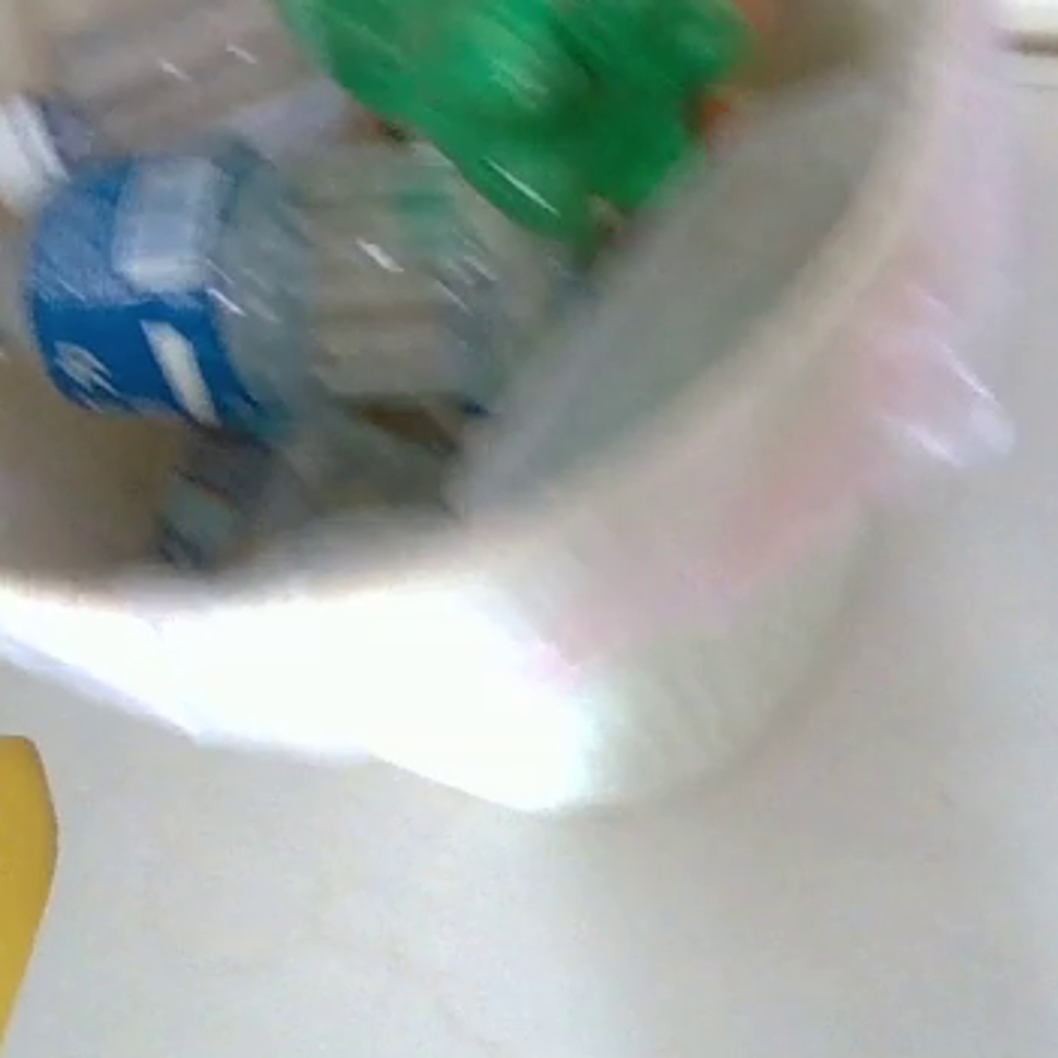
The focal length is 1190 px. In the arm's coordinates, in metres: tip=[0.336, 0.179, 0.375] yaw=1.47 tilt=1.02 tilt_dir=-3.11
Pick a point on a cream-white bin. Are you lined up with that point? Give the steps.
Cream-white bin: pixel (577, 646)
Where the gripper would land if lowered straight down: (783, 1011)
Error right in the picture ≈ -0.019 m
Error up in the picture ≈ 0.044 m
Picture right, in the arm's axes = (cos(yaw), sin(yaw)) = (cos(1.47), sin(1.47)) = (0.101, 0.995)
Picture up, in the arm's axes = (-sin(yaw), cos(yaw)) = (-0.995, 0.101)
Move = error right · picture right + error up · picture up = -0.019 · (0.101, 0.995) + 0.044 · (-0.995, 0.101) = (-0.046, -0.014) m
New position = tip + move = (0.336, 0.179) + (-0.046, -0.014) = (0.290, 0.165) m
Length of the move = √((-0.046)² + (-0.014)²) = 0.048 m
Lined up (within 0.02 m)? 0.048 ≥ 0.02, so no
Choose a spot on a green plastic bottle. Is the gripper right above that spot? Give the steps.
Green plastic bottle: pixel (495, 7)
Where the gripper would land if lowered straight down: (783, 1011)
Error right in the picture ≈ -0.022 m
Error up in the picture ≈ 0.142 m
Picture right, in the arm's axes = (cos(yaw), sin(yaw)) = (cos(1.47), sin(1.47)) = (0.101, 0.995)
Picture up, in the arm's axes = (-sin(yaw), cos(yaw)) = (-0.995, 0.101)
Move = error right · picture right + error up · picture up = -0.022 · (0.101, 0.995) + 0.142 · (-0.995, 0.101) = (-0.144, -0.008) m
New position = tip + move = (0.336, 0.179) + (-0.144, -0.008) = (0.192, 0.171) m
Length of the move = √((-0.144)² + (-0.008)²) = 0.144 m
Lined up (within 0.02 m)? 0.144 ≥ 0.02, so no
